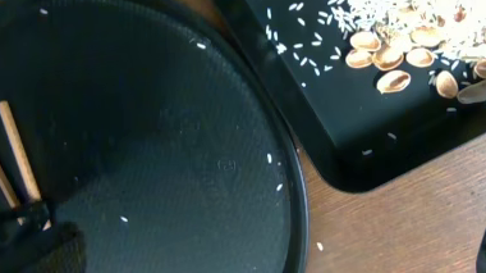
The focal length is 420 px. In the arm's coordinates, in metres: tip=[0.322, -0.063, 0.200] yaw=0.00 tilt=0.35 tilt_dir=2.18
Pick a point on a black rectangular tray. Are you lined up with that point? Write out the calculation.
Black rectangular tray: at (347, 119)
Spot straight below the gripper: (340, 103)
Error right in the image ~ 0.005 m
Error up in the image ~ -0.012 m
Image right, in the arm's axes = (cos(yaw), sin(yaw)) = (cos(0.00), sin(0.00)) = (1.000, 0.000)
Image up, in the arm's axes = (-sin(yaw), cos(yaw)) = (0.000, 1.000)
Move = error right * image right + error up * image up = 0.005 * (1.000, 0.000) + (-0.012) * (0.000, 1.000) = (0.005, -0.012) m
New position = tip + move = (0.322, -0.063) + (0.005, -0.012) = (0.327, -0.075) m
Length of the move = sqrt(0.005**2 + (-0.012)**2) = 0.013 m
Lined up (within 0.02 m)? 0.013 < 0.02, so yes
